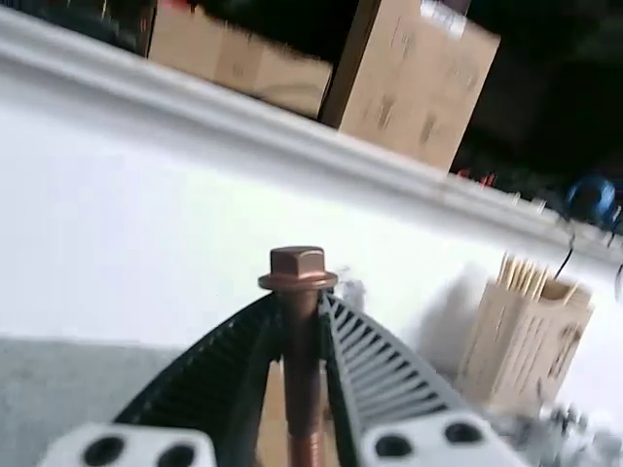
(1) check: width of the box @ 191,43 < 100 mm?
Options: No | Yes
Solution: Yes
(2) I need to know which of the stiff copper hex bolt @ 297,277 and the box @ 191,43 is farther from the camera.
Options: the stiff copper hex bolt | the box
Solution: the box
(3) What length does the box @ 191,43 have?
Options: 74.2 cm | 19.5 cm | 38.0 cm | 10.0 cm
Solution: 19.5 cm
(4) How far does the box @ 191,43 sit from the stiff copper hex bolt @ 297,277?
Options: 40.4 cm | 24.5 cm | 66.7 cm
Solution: 40.4 cm
